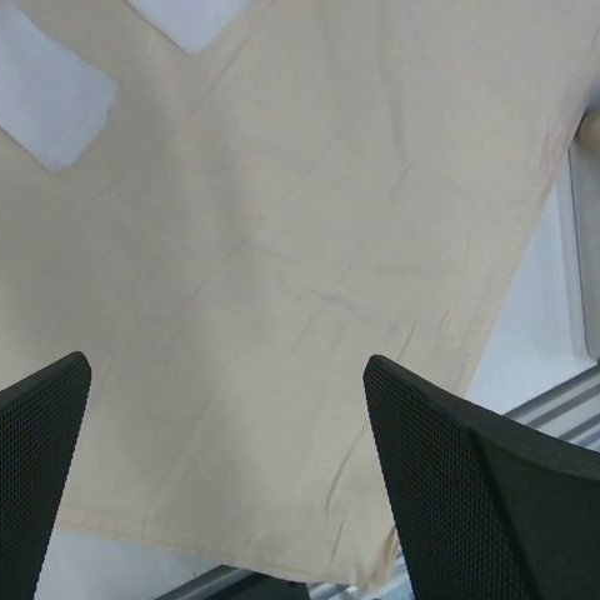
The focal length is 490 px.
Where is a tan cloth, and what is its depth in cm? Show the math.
Location: (309, 196)
Opposite edges: (219, 38), (219, 559)
Apparent size = 559 − 38 = 521 px
Physical size ≈ 33.2 cm
Distance = focal length × physical size ÷ apparent size = 490 × 33.2 ÷ 521 = 31.2 cm
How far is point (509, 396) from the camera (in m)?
0.405
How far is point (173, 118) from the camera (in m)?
0.276
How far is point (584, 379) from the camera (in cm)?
43.2
